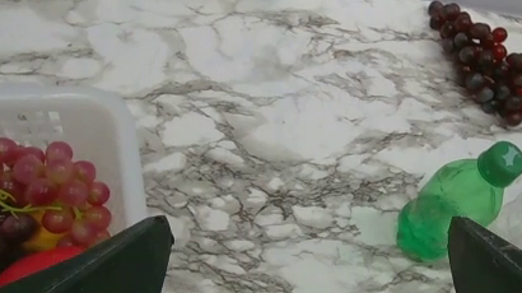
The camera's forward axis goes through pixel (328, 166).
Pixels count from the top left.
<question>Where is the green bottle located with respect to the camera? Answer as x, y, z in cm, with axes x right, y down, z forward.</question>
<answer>10.9, 1.6, 39.0</answer>
